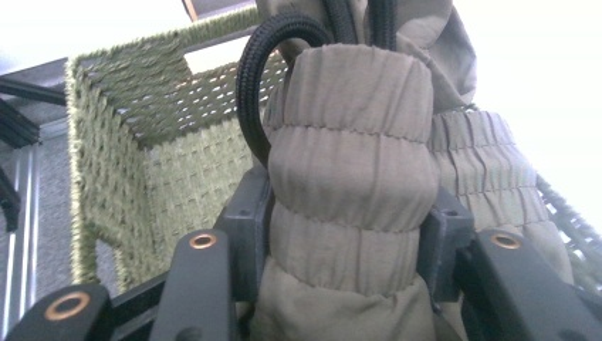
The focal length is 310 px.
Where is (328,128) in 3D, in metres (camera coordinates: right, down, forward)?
(0.006, -0.009, 0.069)

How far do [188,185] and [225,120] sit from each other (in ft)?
0.28

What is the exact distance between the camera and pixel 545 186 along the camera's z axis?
17.2 cm

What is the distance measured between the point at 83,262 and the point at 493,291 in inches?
7.26

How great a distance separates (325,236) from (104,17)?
152.3 centimetres

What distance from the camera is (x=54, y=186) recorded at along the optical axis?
106.5cm

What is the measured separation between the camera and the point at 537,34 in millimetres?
400

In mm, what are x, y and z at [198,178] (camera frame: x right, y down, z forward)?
(-103, 8, 312)

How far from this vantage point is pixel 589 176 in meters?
0.30

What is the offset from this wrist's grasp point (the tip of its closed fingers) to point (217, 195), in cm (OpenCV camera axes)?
(-9.1, 1.8, 18.9)

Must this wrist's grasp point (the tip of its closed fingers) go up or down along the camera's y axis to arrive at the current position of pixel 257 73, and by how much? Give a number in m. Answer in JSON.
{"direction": "up", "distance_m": 0.033}

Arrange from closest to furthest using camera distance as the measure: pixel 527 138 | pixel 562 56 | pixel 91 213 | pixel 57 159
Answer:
1. pixel 91 213
2. pixel 527 138
3. pixel 562 56
4. pixel 57 159

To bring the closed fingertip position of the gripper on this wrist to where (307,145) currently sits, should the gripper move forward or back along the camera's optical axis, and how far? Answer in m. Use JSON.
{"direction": "back", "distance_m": 0.043}

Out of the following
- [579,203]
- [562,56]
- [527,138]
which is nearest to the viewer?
[579,203]

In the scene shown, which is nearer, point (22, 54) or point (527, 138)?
point (527, 138)

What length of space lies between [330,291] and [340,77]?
48 millimetres

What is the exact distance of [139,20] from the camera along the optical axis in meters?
1.27

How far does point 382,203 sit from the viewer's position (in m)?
0.07

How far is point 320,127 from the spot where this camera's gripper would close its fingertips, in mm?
46

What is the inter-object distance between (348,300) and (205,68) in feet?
0.91

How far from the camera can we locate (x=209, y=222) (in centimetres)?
28.8

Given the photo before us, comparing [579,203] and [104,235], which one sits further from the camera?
[579,203]

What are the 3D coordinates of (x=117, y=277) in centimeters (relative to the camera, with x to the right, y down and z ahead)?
(-12.0, 7.1, 20.0)

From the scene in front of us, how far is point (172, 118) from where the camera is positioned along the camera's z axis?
1.045 feet

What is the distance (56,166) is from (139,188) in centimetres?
109.7

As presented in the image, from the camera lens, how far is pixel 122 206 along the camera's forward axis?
0.24 meters
